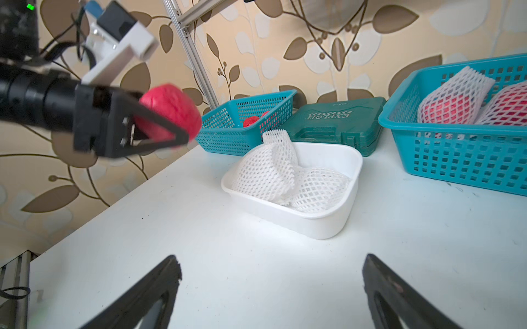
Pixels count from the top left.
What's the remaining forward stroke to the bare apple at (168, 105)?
Approximately 18.0 centimetres.
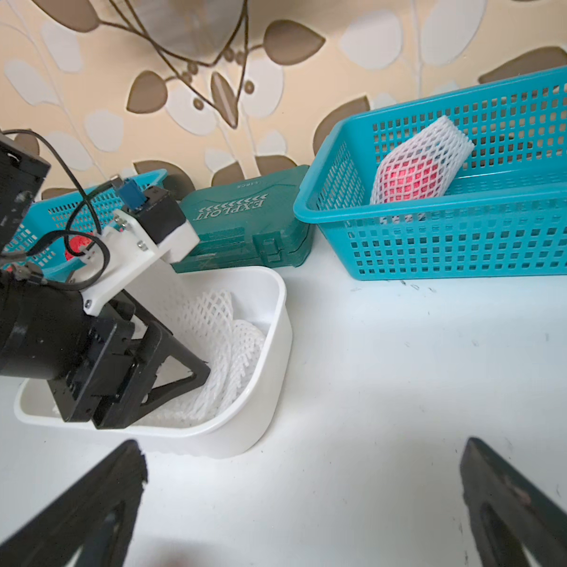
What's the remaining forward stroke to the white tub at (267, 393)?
Approximately 12.9 centimetres.
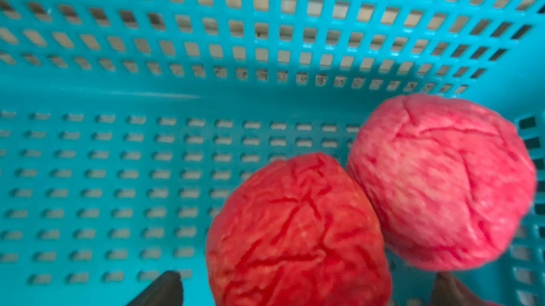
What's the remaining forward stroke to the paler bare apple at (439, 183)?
Approximately 1.1 centimetres.
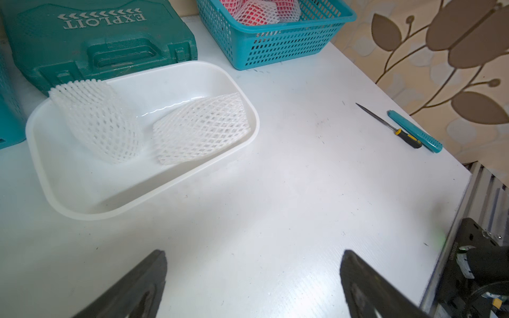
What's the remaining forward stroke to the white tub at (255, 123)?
Approximately 18.9 centimetres.
